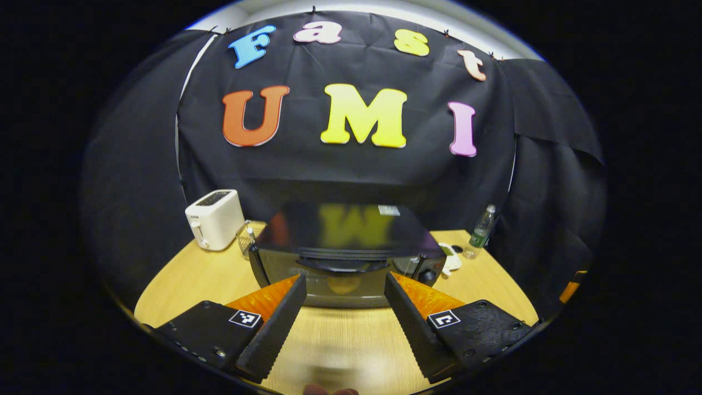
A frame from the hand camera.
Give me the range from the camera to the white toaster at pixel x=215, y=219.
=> 15.4 in
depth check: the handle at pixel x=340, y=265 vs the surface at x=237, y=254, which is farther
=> The surface at x=237, y=254
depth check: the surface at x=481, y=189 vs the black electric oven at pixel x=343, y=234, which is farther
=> The surface at x=481, y=189
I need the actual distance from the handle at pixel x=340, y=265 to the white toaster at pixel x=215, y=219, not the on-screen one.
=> 16.0 in
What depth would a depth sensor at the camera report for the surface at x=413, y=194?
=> 28.1 in
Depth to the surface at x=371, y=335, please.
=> 9.2 in
